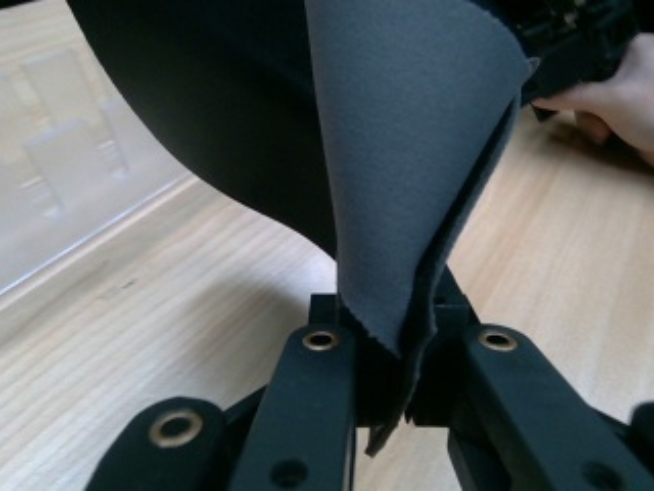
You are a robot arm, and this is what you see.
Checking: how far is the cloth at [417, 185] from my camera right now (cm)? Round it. 7 cm, roughly.
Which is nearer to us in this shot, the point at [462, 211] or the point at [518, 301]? The point at [462, 211] is nearer the lens.
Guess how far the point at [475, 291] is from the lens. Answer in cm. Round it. 27 cm from the camera.
